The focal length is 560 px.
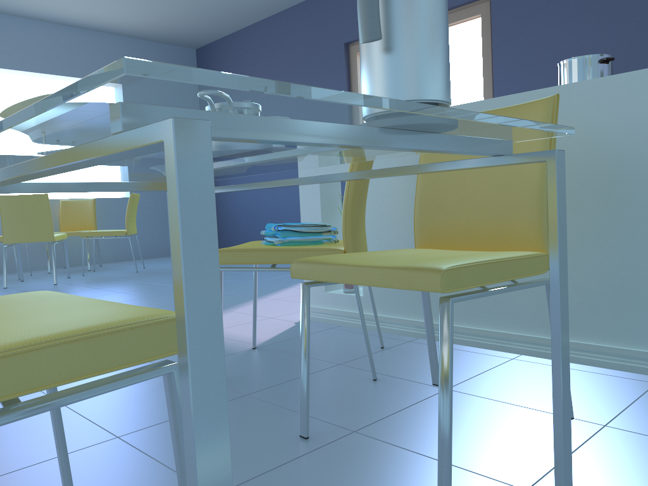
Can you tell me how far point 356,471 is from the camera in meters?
1.03

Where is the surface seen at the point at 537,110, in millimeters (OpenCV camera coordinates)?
(456, -283, 1197)

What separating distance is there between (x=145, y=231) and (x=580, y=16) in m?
4.84

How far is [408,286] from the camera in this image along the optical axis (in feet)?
3.07

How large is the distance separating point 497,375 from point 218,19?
17.5ft

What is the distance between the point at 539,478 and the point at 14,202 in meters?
4.26

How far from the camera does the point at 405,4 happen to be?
0.68m

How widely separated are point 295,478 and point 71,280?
406cm

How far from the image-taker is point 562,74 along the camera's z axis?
5.74ft

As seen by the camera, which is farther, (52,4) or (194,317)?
(52,4)

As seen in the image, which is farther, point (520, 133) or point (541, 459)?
point (541, 459)

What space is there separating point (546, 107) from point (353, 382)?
33.7 inches

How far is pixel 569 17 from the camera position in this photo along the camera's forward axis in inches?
145

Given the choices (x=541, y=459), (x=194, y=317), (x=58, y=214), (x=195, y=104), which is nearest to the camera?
(x=194, y=317)

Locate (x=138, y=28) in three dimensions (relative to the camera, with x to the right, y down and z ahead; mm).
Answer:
(-1986, -2298, 6002)

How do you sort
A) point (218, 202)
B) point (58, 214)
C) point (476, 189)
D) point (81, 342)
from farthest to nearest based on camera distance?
point (218, 202) → point (58, 214) → point (476, 189) → point (81, 342)

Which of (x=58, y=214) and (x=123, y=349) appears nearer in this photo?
(x=123, y=349)

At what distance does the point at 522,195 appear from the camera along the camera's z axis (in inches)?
47.0

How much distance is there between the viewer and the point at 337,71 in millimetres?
5213

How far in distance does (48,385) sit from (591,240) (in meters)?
1.47

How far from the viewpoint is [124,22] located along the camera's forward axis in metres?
5.80

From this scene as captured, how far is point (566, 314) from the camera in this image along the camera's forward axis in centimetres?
86

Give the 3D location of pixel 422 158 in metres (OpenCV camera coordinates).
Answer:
(0.25, -0.21, 1.40)
